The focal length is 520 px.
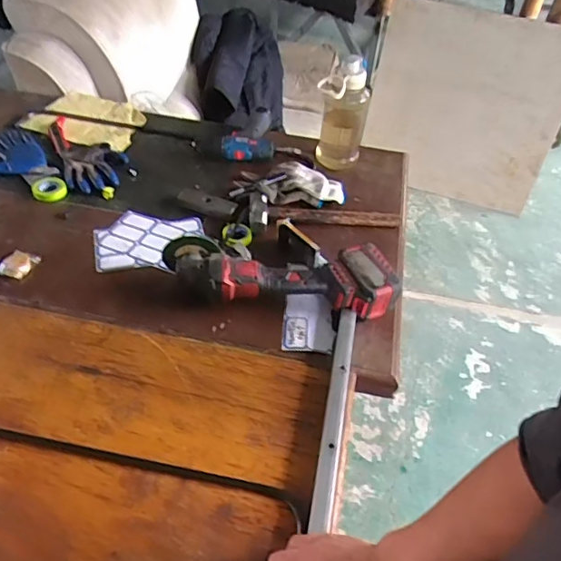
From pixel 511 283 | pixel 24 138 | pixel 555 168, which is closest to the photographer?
pixel 24 138

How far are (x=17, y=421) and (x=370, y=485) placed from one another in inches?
41.48

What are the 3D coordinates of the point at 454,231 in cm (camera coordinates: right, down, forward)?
(77.9, -21.8, 233.2)

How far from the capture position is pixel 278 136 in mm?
1329

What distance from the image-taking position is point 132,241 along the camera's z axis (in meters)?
1.028

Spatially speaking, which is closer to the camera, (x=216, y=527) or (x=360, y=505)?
(x=216, y=527)

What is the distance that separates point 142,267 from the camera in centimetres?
97.1

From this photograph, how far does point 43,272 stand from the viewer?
3.063 feet

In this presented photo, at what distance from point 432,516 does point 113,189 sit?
36.04 inches

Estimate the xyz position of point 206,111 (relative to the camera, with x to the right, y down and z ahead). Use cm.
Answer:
(-31.5, -72.1, 221.7)

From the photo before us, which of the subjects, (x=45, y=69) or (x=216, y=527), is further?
(x=45, y=69)

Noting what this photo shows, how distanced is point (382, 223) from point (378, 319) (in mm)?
260

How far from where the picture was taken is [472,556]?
0.473 m

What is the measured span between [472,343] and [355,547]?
1443mm

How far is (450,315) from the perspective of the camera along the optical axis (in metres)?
1.939

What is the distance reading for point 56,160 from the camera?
3.941 feet

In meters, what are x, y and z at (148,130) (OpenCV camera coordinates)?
(-0.347, -0.394, 1.368)

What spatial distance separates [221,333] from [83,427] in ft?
0.831

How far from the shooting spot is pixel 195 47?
2.224 m

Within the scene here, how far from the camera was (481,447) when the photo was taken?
158.7cm

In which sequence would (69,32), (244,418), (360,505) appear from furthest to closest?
(69,32)
(360,505)
(244,418)

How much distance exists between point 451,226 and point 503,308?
0.539 meters

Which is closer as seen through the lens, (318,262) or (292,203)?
(318,262)
